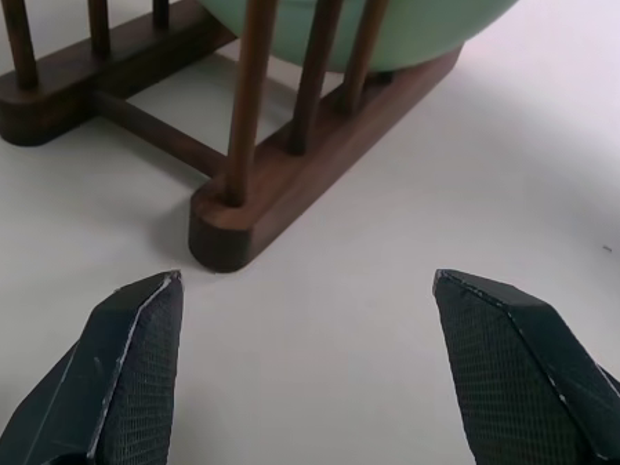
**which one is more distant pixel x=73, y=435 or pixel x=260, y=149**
Pixel x=260, y=149 lies farther out.

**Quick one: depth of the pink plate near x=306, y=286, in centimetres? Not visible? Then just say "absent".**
absent

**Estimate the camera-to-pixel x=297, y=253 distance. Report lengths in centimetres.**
It's 19.1cm away.

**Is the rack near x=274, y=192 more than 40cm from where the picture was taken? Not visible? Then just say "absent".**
No

